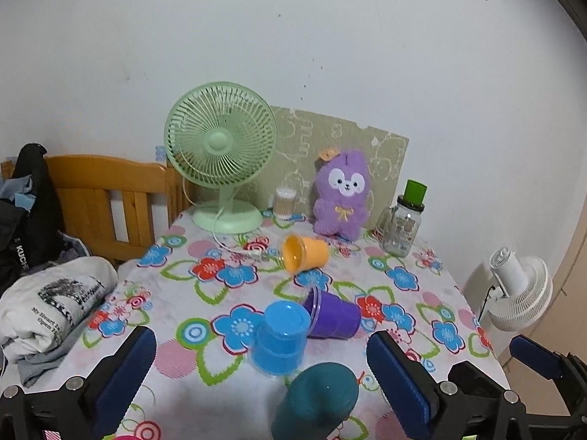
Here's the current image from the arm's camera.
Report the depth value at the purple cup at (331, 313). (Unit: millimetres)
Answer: The purple cup at (331, 313) sits about 326 mm away.
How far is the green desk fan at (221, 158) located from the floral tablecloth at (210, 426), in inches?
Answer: Just about 16.9 in.
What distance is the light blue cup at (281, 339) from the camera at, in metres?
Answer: Looks like 0.270 m.
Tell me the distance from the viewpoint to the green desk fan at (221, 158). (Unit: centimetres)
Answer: About 46.1 cm.
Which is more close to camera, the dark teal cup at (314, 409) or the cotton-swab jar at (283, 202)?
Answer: Pretty sure it's the dark teal cup.
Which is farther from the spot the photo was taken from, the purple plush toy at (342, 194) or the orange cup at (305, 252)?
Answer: The purple plush toy is deeper.
